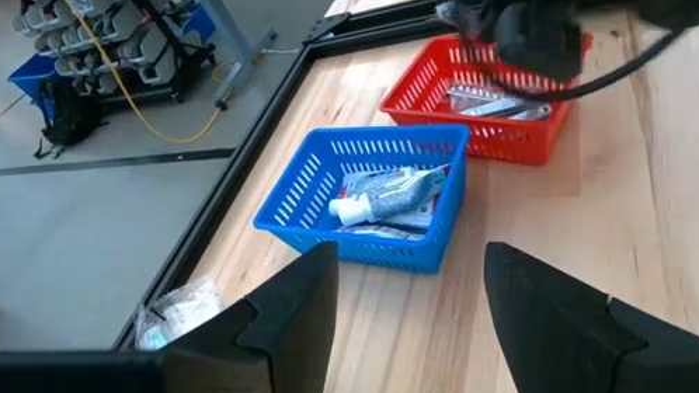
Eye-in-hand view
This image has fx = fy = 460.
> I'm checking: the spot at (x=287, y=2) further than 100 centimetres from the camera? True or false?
True.
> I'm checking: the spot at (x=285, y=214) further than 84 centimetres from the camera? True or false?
False.
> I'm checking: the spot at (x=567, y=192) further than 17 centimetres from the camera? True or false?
True.
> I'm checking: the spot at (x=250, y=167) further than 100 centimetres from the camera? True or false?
False.
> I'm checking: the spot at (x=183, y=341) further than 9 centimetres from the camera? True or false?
False.
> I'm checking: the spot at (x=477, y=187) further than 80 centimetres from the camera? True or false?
False.
